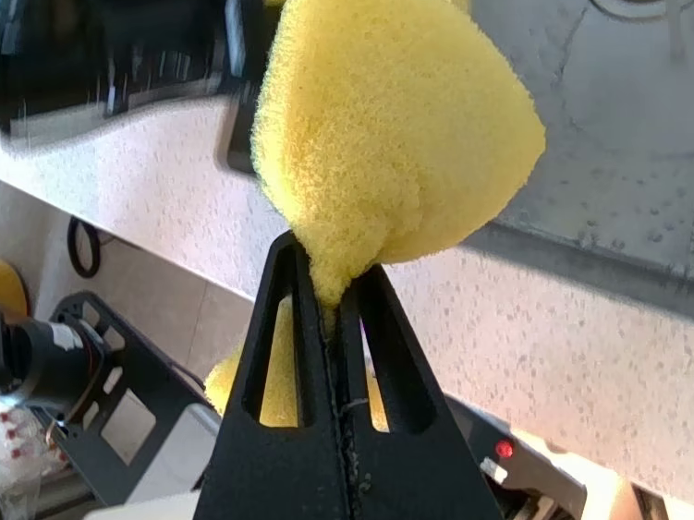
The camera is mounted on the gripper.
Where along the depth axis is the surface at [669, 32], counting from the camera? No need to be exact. 572 millimeters.
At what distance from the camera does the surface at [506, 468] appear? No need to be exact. 1026 millimeters.
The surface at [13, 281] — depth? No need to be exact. 2046 millimeters.
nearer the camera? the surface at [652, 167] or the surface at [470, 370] The surface at [470, 370].
